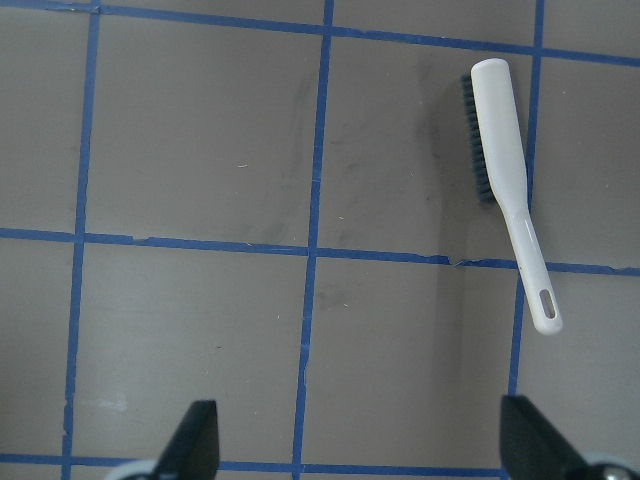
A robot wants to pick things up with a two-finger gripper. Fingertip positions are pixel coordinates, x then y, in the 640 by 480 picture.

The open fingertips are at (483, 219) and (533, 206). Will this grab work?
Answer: Yes

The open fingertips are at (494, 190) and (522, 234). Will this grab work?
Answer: No

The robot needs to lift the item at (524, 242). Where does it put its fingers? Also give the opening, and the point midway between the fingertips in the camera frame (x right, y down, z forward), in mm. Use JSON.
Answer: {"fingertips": [[466, 201], [535, 186]], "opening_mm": 77, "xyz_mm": [190, -50, 489]}

